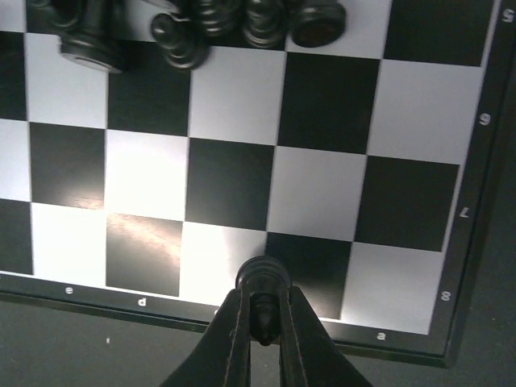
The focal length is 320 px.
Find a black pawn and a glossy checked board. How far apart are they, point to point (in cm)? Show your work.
Black pawn: pixel (183, 46), depth ≈ 9.6 cm
Glossy checked board: pixel (334, 159), depth ≈ 11.0 cm
Difference in the image plane ≈ 6.0 cm
Depth difference = 11.0 − 9.6 = 1.4 cm
Straight-line distance = √(difference in the image plane² + depth difference²) = √(6.0² + 1.4²) = 6.2 cm
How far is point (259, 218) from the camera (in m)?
0.116
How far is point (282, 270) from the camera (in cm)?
11.2
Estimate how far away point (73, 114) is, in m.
0.116
